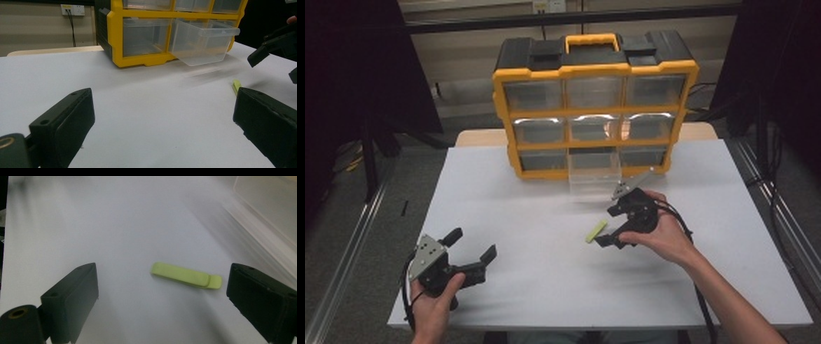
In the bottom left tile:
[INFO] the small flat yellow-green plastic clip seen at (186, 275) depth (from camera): 145 mm
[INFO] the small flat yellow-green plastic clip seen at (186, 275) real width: 14 mm
